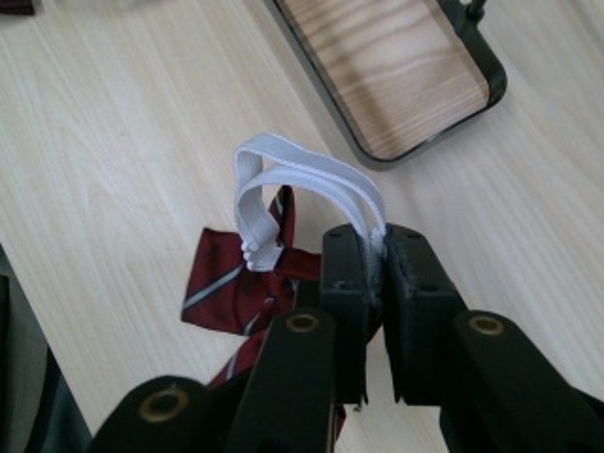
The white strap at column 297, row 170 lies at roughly 11 cm from the camera.
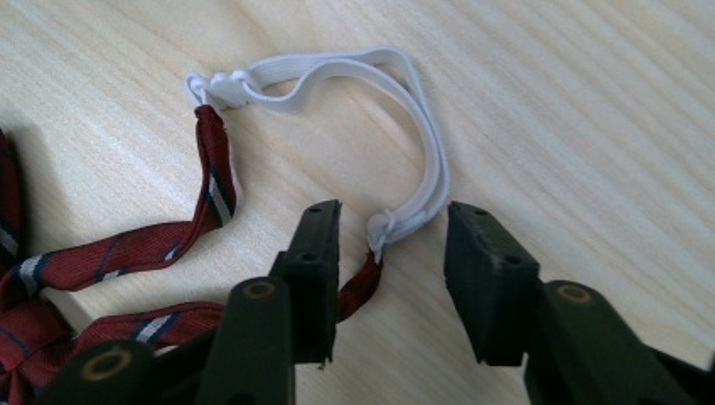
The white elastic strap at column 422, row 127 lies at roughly 12 cm from the camera.
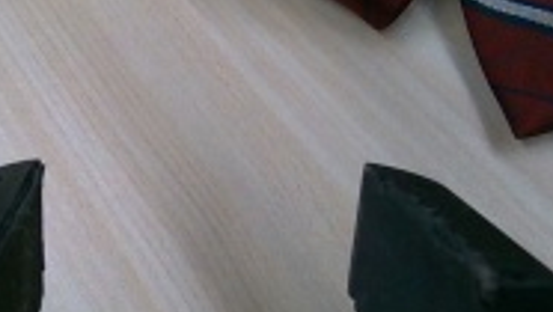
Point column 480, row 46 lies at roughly 17 cm from the camera.
